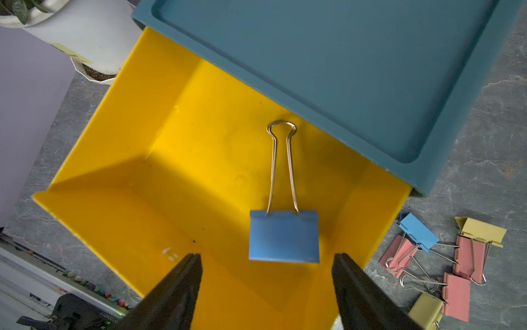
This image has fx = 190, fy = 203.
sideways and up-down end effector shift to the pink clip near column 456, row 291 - 26.4 cm to the right / 17.8 cm down.
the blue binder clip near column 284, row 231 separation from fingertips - 4.4 cm.
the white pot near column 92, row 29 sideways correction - 25.7 cm to the left.
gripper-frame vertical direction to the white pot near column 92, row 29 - Up.
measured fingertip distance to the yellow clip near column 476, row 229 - 34.7 cm.
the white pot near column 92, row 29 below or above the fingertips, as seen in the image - Above.
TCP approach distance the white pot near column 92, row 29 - 25.8 cm.
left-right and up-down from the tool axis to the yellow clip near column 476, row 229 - 30.0 cm to the right / 11.2 cm down.
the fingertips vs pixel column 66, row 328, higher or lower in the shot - Higher.
